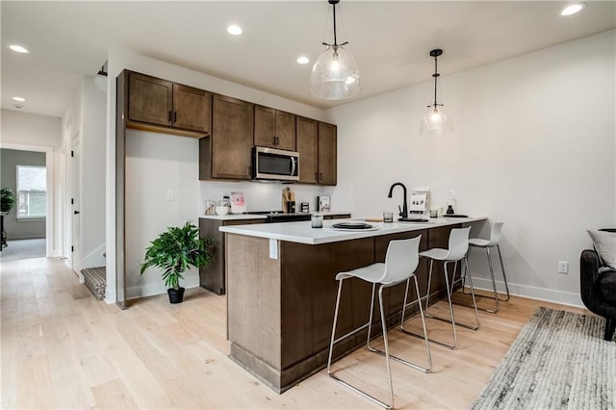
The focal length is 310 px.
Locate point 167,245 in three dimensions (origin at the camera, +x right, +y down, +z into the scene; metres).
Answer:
(-1.44, 0.42, 3.22)

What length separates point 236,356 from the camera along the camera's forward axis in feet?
6.82

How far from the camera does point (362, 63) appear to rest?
3.58 metres

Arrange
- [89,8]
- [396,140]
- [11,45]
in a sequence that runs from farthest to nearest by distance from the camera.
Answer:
[396,140] > [11,45] > [89,8]

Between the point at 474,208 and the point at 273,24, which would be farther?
the point at 474,208

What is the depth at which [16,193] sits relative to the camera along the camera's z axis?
8.16m

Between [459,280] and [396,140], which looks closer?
[459,280]

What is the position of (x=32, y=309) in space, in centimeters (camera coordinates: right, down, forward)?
(-267, 101, 303)

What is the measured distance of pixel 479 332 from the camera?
2531 millimetres

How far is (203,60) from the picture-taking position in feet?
11.5

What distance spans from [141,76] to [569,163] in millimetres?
4366

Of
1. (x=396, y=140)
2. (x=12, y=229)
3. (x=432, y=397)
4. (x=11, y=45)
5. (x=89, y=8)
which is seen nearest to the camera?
(x=432, y=397)

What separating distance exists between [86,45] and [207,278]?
278 cm

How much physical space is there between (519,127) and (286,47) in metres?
2.66

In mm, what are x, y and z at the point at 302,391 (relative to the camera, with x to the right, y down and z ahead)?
(-30, 1042, 1749)

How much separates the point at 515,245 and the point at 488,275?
1.57 ft

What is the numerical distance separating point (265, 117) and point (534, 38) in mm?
3056

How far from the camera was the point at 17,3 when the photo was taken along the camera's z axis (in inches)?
97.6

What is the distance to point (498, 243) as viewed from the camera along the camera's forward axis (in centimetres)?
338

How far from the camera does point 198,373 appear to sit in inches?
75.7

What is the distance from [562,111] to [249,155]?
11.3 ft

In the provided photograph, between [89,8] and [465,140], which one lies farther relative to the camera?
[465,140]

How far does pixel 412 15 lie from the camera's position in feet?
8.67
